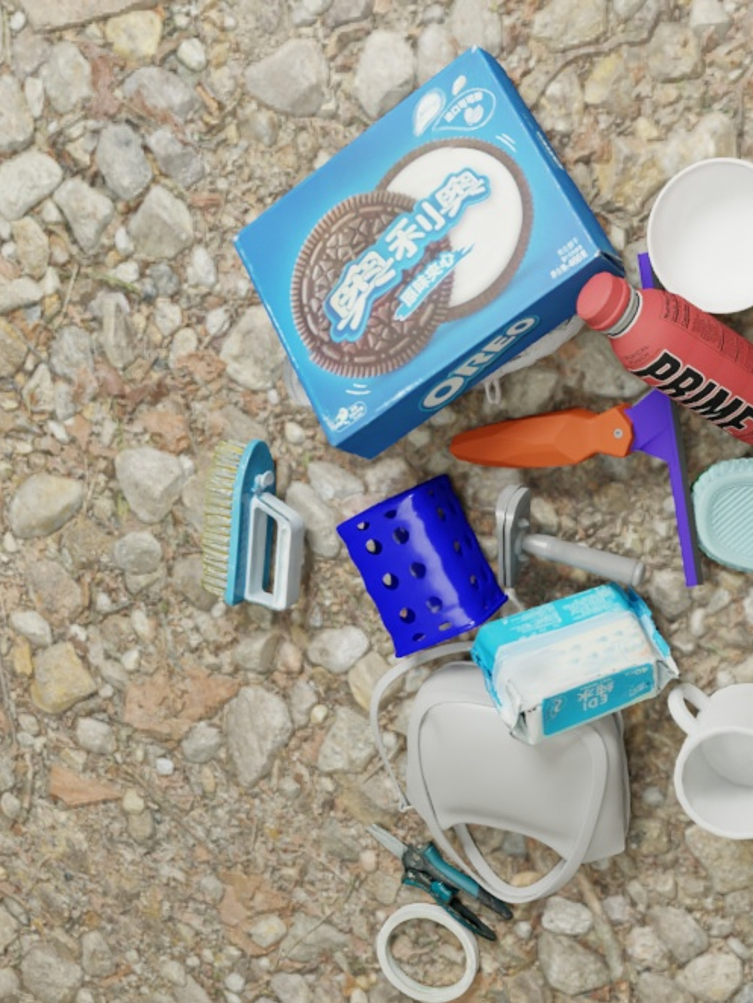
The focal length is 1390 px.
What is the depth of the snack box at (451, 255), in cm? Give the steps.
Edge pixels: (284, 349), (561, 161)
True size across the line of sight ~ 23.9 cm
Size in the image = sqrt((561 - 284)**2 + (349 - 161)**2) = 335 px
Depth = focal length * true size / size in the image = 1390 * 23.9 / 335 = 99.2 cm
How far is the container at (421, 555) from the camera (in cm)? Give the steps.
Edge pixels: (391, 496), (457, 636)
True size across the line of sight ~ 12.1 cm
Size in the image = sqrt((457 - 391)**2 + (636 - 496)**2) = 155 px
Depth = focal length * true size / size in the image = 1390 * 12.1 / 155 = 108.5 cm
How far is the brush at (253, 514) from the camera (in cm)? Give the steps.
Edge pixels: (256, 439), (251, 603)
True size across the line of sight ~ 13.4 cm
Size in the image = sqrt((256 - 251)**2 + (603 - 439)**2) = 164 px
Depth = focal length * true size / size in the image = 1390 * 13.4 / 164 = 113.6 cm
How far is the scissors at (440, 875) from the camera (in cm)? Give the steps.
Edge pixels: (372, 825), (505, 919)
True size across the line of sight ~ 14.2 cm
Size in the image = sqrt((505 - 372)**2 + (919 - 825)**2) = 163 px
Depth = focal length * true size / size in the image = 1390 * 14.2 / 163 = 121.1 cm
